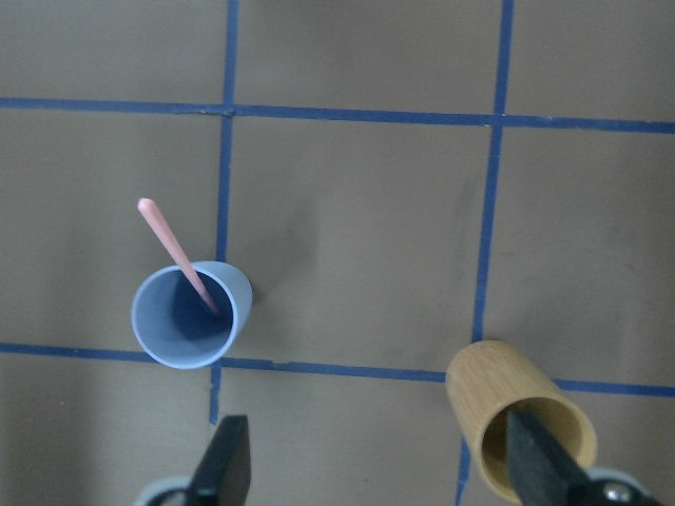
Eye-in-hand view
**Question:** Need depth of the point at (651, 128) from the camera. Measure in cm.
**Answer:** Roughly 42.3 centimeters from the viewpoint.

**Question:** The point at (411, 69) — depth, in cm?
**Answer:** About 42.9 centimeters.

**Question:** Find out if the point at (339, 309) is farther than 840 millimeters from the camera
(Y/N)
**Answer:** N

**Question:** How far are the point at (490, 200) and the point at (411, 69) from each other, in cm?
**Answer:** About 13.5 centimeters.

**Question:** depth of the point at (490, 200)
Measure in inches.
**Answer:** Roughly 17.2 inches.

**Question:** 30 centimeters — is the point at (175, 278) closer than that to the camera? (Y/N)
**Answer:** N

